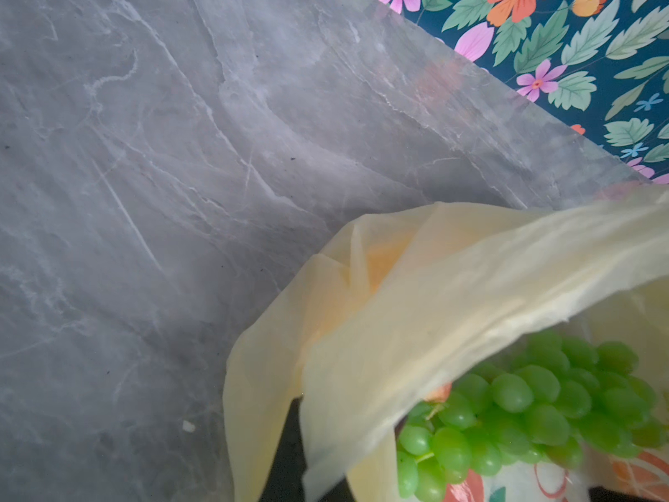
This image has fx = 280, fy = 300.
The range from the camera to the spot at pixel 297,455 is 2.6 in.
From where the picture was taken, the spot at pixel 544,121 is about 16.5 in away.
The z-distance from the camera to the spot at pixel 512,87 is 17.3 in.
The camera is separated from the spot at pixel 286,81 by 8.4 in.
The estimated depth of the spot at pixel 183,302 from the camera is 5.2 in.
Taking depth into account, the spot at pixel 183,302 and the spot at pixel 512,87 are 20.5 in apart.
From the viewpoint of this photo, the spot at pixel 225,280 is 5.7 in away.
